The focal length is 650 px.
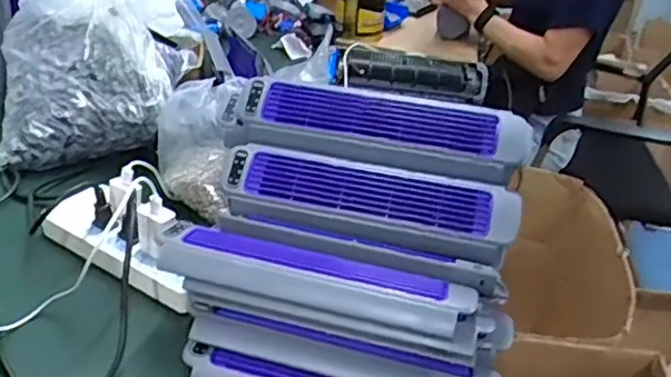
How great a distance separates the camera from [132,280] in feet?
2.308

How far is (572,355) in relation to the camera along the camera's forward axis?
1049 millimetres

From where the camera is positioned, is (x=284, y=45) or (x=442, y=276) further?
(x=284, y=45)

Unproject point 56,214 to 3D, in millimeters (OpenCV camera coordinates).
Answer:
(-323, 30, 747)

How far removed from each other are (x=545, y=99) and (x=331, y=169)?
1028 millimetres

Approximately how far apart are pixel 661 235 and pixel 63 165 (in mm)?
1735

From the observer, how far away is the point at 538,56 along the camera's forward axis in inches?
54.41

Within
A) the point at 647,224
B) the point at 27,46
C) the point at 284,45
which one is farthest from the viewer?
the point at 647,224

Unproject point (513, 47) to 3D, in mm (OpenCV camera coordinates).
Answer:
(384, -305, 1403)

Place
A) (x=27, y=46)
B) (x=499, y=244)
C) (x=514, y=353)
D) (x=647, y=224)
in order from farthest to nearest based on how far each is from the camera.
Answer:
(x=647, y=224) > (x=514, y=353) > (x=27, y=46) > (x=499, y=244)

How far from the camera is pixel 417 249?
25.37 inches

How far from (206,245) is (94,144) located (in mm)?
372

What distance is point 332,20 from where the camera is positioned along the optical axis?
60.21 inches

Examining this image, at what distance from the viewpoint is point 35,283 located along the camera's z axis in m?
0.713

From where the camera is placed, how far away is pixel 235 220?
65.2 centimetres

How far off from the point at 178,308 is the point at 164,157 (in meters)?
0.255

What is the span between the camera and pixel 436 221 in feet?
2.138

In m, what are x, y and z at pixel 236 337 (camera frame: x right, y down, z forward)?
(-0.093, 0.139, 0.606)

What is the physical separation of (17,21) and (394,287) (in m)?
0.728

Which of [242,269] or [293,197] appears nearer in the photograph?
[242,269]

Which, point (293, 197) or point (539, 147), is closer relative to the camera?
point (293, 197)

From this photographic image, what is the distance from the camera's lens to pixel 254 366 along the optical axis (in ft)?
1.964

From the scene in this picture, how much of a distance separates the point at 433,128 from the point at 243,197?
0.699 feet
